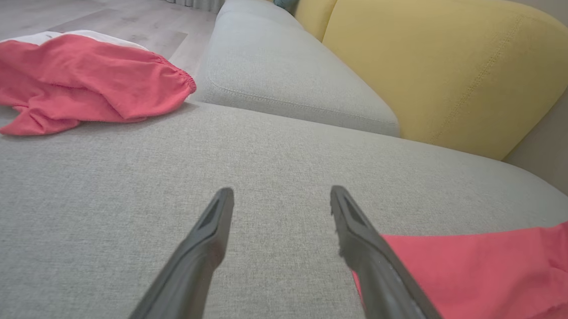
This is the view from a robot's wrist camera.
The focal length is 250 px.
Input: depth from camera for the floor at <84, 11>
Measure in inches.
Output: Approximately 74 in.
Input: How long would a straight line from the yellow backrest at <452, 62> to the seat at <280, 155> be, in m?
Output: Approximately 0.58 m.
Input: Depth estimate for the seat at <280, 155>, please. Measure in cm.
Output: Approximately 30 cm.
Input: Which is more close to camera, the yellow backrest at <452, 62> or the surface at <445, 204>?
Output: The surface at <445, 204>.
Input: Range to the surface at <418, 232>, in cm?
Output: Approximately 25 cm.
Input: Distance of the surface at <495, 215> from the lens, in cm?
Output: Approximately 32 cm.
